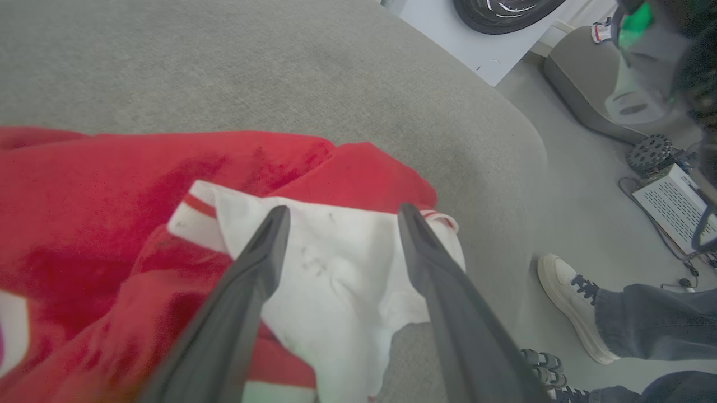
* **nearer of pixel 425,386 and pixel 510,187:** Pixel 425,386
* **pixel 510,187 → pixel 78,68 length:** 363 mm
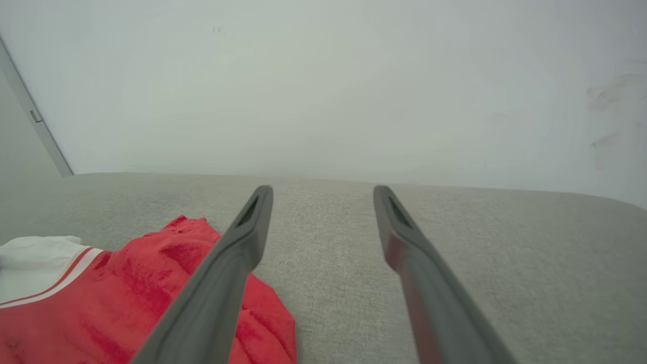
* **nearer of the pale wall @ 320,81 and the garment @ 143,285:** The garment
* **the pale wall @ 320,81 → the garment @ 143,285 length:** 444 mm
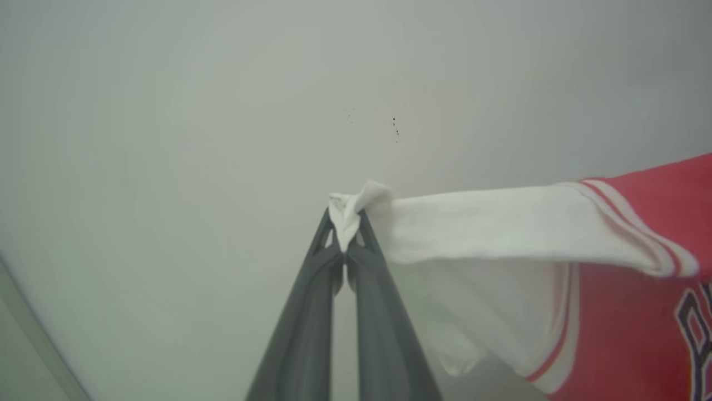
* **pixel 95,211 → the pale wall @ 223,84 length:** 337 mm
